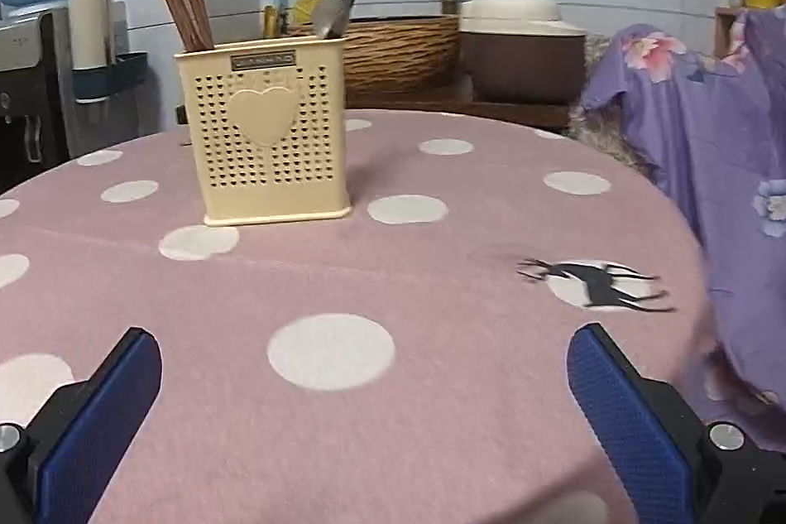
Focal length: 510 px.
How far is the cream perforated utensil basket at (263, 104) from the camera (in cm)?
43.7
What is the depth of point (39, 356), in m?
0.26
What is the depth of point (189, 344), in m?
0.29
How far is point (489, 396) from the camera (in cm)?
23.6
